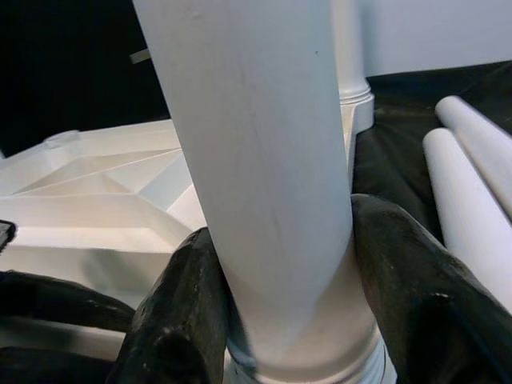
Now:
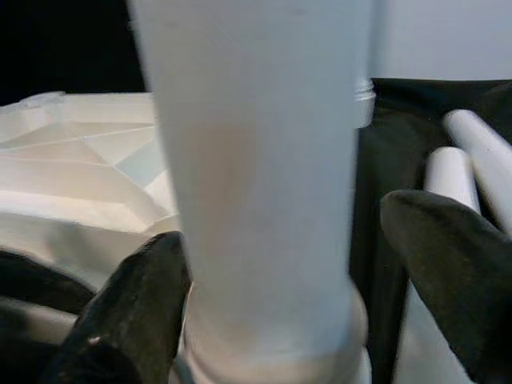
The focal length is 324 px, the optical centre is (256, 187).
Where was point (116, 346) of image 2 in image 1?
on the gripper
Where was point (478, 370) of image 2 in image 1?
on the gripper
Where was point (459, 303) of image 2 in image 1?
on the gripper
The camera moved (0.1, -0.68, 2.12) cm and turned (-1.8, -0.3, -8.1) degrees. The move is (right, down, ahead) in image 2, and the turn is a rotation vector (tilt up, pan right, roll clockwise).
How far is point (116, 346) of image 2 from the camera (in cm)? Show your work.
Same point in image 1: it moves with the camera, so can't triangulate
Depth ≈ 5.7 cm
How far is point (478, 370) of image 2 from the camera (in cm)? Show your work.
Same point in image 1: it moves with the camera, so can't triangulate
Depth ≈ 6.2 cm
